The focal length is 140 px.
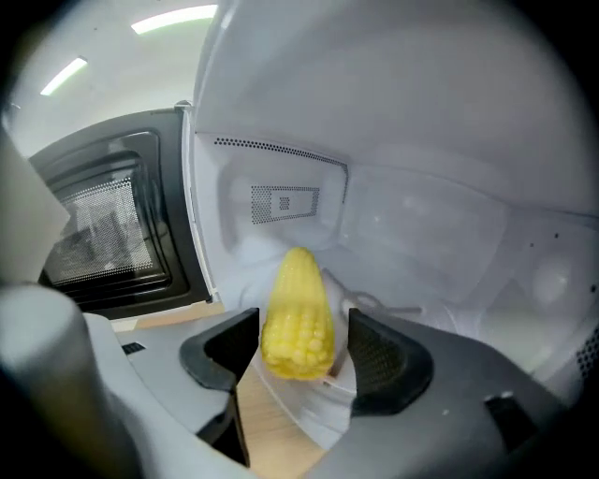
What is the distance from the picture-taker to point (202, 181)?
0.11m

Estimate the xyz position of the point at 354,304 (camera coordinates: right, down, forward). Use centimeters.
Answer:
(6.7, 8.1, 16.0)

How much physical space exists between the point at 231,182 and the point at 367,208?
0.809ft

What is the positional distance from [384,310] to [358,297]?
0.121 ft

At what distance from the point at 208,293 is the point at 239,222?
0.11 metres

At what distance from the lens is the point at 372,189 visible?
9.87 inches

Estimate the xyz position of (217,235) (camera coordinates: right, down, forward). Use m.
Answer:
(-0.090, -0.005, 0.142)

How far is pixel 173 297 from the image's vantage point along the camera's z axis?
0.14 m

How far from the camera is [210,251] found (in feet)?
0.47

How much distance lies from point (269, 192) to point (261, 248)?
79mm

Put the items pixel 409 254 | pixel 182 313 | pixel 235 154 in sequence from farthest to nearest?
pixel 409 254
pixel 182 313
pixel 235 154

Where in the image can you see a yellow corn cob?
[297,313]

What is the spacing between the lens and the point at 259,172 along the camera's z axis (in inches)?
6.06

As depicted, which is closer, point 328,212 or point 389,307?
point 389,307

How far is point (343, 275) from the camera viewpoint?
0.21 m

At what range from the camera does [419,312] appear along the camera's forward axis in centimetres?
14.5

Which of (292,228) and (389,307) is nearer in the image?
(389,307)

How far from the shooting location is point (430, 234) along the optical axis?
0.19 meters
